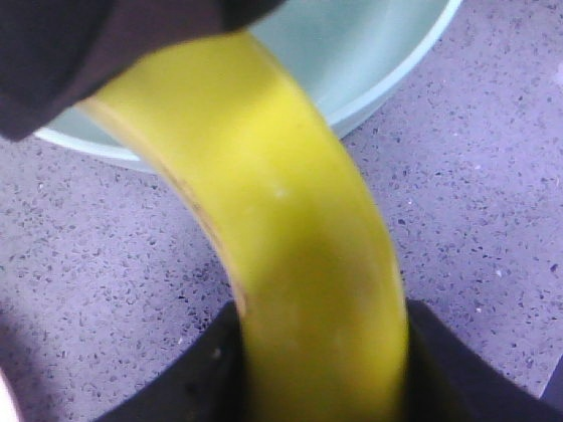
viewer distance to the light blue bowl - 23.4 cm
